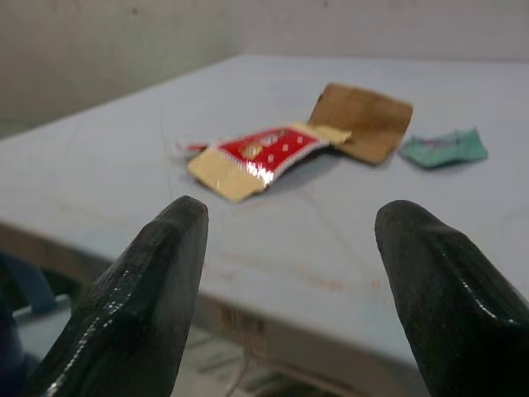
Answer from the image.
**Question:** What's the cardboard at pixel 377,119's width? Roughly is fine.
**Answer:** Approximately 11 cm

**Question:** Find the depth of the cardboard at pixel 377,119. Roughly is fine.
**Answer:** Approximately 37 cm

